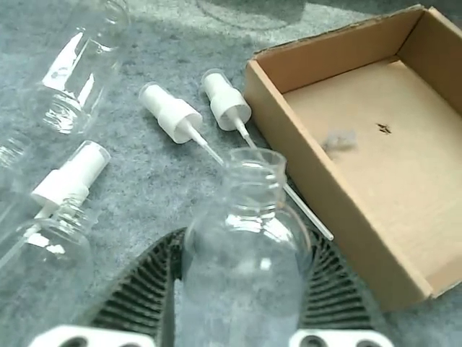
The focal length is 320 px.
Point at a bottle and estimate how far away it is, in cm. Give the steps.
Pixel: (224, 256)
Endpoints: (183, 246), (310, 249)
Apparent size = sqrt((310 - 183)^2 + (249 - 246)^2) = 127 px
True size ≈ 4.3 cm
Depth = focal length * true size / apparent size = 320 * 4.3 / 127 = 10.8 cm
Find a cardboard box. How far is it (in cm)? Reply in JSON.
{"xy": [376, 77], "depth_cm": 24.9}
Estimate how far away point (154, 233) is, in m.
0.177
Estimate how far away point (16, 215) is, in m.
0.174
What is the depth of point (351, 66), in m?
0.247
